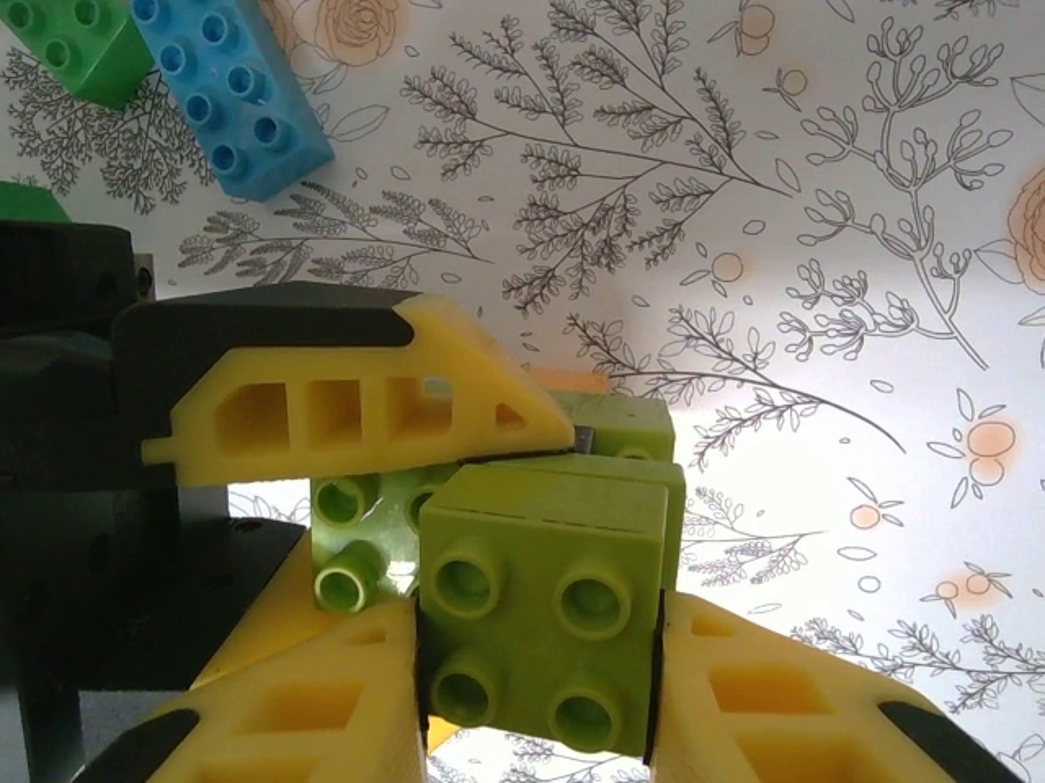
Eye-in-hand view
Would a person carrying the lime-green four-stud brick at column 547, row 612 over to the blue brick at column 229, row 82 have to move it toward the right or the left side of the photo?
Left
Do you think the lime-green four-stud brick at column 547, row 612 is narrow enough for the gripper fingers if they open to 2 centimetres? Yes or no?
No
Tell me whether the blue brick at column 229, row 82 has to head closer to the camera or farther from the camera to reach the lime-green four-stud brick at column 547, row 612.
Closer
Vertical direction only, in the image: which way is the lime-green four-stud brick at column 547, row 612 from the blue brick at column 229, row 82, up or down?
Down
